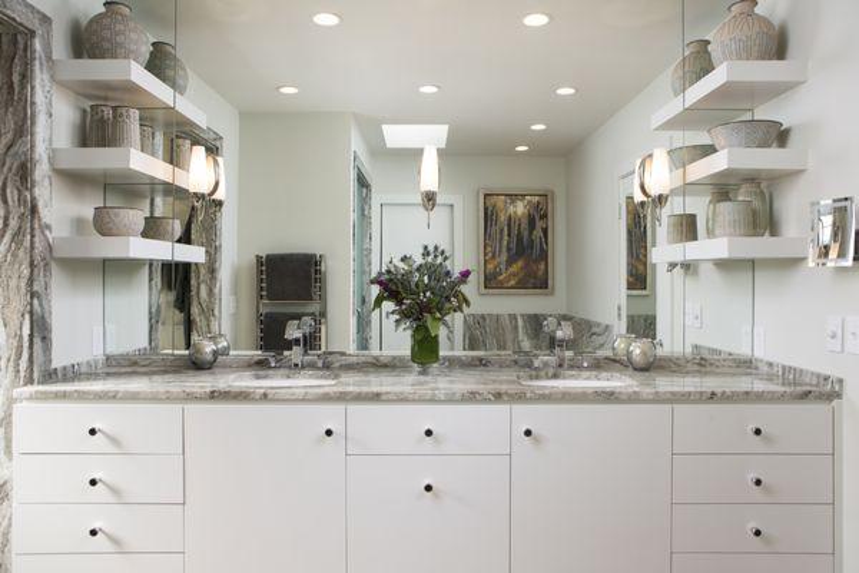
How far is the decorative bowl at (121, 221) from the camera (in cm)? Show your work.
Endpoints: (92, 220), (144, 222)
Physical span ≈ 20.0 cm
Span in the image = √((144 − 92)² + (222 − 220)²) = 52 px
Focal length ≈ 620 px
Depth = focal length × physical span / span in the image = 620 × 20.0 / 52 = 238.5 cm
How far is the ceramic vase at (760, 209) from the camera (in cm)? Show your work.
Endpoints: (743, 182), (768, 233)
Physical span ≈ 21.8 cm
Span in the image = √((768 − 743)² + (233 − 182)²) = 57 px
Depth = focal length × physical span / span in the image = 620 × 21.8 / 57 = 237.1 cm
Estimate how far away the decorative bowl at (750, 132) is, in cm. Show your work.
Endpoints: (708, 134), (782, 131)
Physical span ≈ 26.8 cm
Span in the image = √((782 − 708)² + (134 − 131)²) = 74 px
Depth = focal length × physical span / span in the image = 620 × 26.8 / 74 = 224.5 cm
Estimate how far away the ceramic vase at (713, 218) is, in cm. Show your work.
Endpoints: (722, 187), (708, 237)
Physical span ≈ 20.8 cm
Span in the image = √((722 − 708)² + (237 − 187)²) = 52 px
Depth = focal length × physical span / span in the image = 620 × 20.8 / 52 = 248.0 cm
